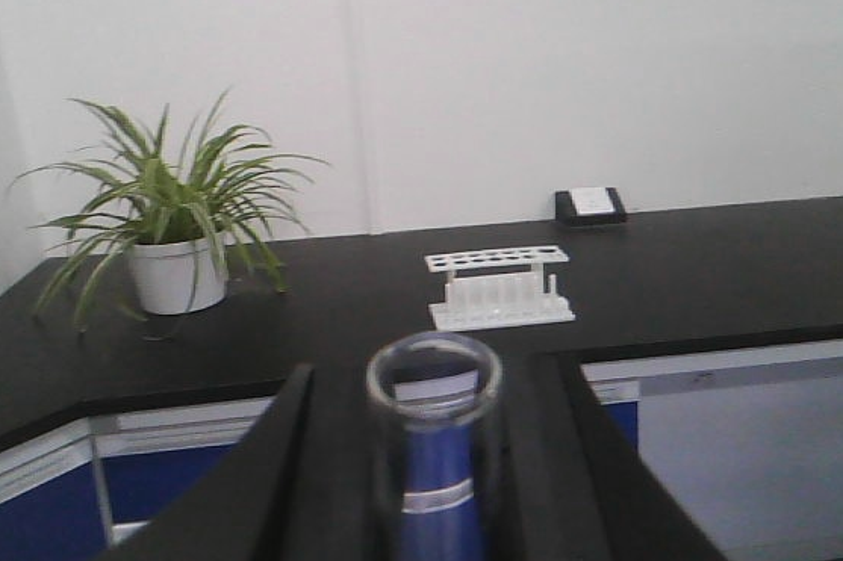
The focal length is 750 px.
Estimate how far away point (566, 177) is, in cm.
174.8
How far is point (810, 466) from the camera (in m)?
1.57
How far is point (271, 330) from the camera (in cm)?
116.8
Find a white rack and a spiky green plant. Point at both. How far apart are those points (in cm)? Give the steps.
White rack: at (504, 298), depth ~ 118.2 cm
Spiky green plant: at (229, 185), depth ~ 127.5 cm
Gap in the image plane ~ 49.6 cm
Depth gap = 127.5 - 118.2 = 9.3 cm
Straight-line distance = sqrt(gap in the image plane**2 + depth gap**2) = sqrt(49.6**2 + 9.3**2) = 50.5 cm
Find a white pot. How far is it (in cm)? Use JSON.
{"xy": [165, 271], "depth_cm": 122.0}
